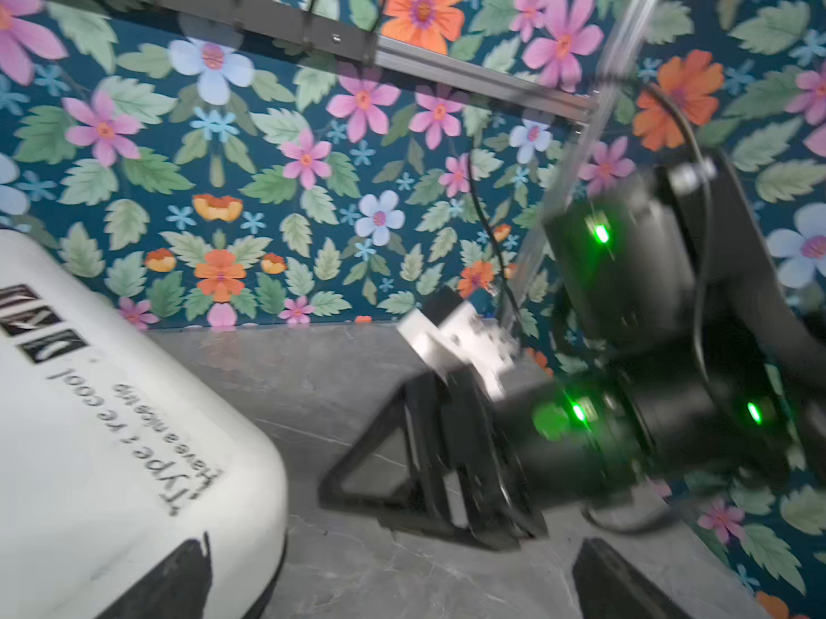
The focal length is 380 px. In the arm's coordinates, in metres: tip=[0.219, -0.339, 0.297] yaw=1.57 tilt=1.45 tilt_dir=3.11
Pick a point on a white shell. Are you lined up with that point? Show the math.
White shell: pixel (49, 440)
Spot straight below the gripper: below the image
Offset right in the image ≈ -0.150 m
Offset up in the image ≈ 0.080 m
Image right, in the arm's axes = (cos(yaw), sin(yaw)) = (cos(1.57), sin(1.57)) = (0.001, 1.000)
Image up, in the arm's axes = (-sin(yaw), cos(yaw)) = (-1.000, 0.001)
Move = offset right × image right + offset up × image up = -0.150 × (0.001, 1.000) + 0.080 × (-1.000, 0.001) = (-0.080, -0.150) m
New position = tip + move = (0.219, -0.339) + (-0.080, -0.150) = (0.139, -0.489) m
Distance to move = √((-0.080)² + (-0.150)²) = 0.170 m
Lined up (within 0.02 m)? 0.170 ≥ 0.02, so no
